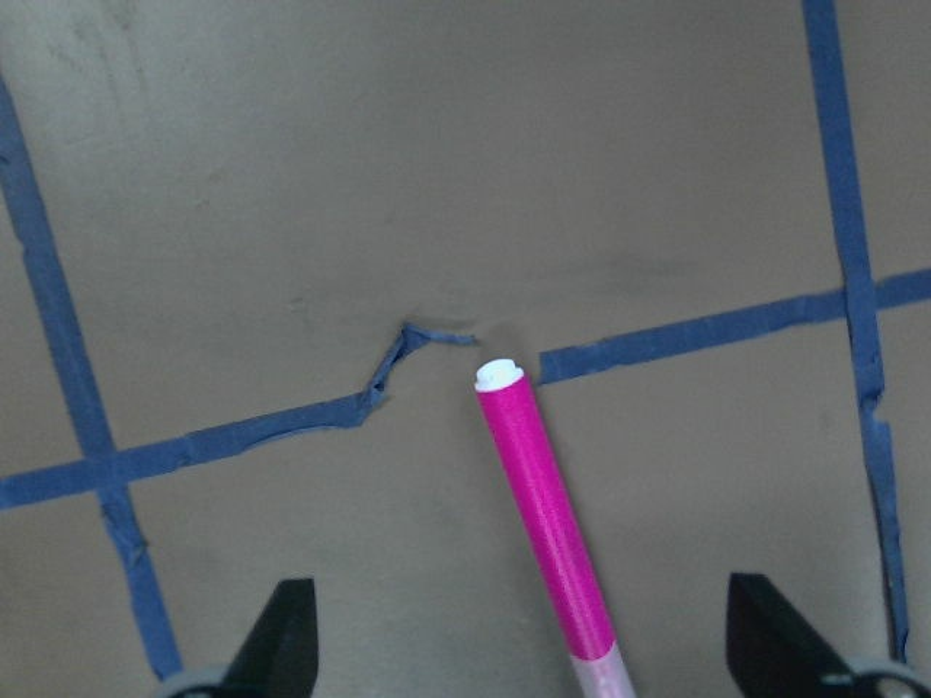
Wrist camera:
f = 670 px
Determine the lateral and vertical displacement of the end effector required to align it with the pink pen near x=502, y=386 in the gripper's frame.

0.2 cm to the left, 4.4 cm up

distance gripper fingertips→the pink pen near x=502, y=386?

6.0 cm

